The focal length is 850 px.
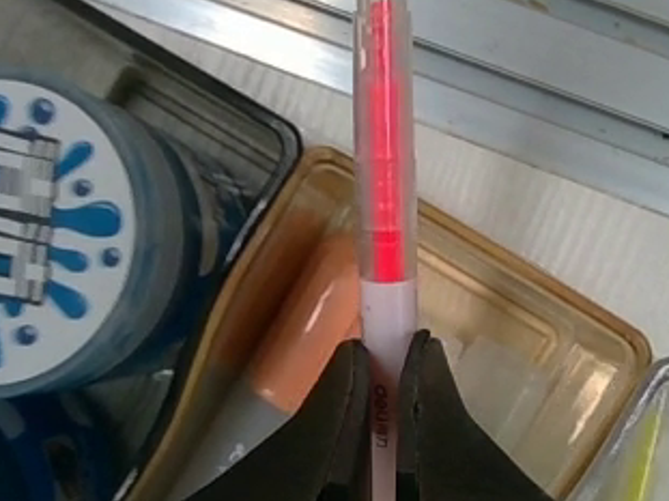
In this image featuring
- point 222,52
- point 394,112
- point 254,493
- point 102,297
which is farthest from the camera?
point 222,52

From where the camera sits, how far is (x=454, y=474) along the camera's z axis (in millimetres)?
86

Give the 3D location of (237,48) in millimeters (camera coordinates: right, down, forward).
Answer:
(-29, -61, 261)

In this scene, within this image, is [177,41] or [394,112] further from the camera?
[177,41]

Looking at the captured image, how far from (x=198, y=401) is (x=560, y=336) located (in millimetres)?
95

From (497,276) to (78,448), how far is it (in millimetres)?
114

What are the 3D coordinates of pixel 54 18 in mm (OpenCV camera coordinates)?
(-56, -47, 178)

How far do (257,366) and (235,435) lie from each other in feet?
0.06

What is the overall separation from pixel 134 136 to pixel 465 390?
0.11 metres

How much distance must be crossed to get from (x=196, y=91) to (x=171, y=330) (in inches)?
1.92

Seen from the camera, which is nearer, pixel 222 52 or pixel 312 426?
pixel 312 426

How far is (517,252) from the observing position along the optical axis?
0.757ft

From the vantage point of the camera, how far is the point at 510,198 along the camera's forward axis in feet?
0.76

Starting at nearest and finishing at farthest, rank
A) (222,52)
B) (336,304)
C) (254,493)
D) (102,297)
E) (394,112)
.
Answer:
(254,493) < (394,112) < (102,297) < (336,304) < (222,52)

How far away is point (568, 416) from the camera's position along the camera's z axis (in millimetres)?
225

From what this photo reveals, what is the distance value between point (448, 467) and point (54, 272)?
0.322 ft

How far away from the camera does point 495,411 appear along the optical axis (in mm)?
223

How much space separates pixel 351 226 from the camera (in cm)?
21.8

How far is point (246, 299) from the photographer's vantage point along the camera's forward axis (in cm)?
19.4

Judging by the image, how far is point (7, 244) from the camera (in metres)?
0.16

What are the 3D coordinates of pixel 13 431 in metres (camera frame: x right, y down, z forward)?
(-0.071, 0.040, 0.197)

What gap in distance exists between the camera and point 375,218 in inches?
5.32

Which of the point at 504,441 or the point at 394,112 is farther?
the point at 504,441
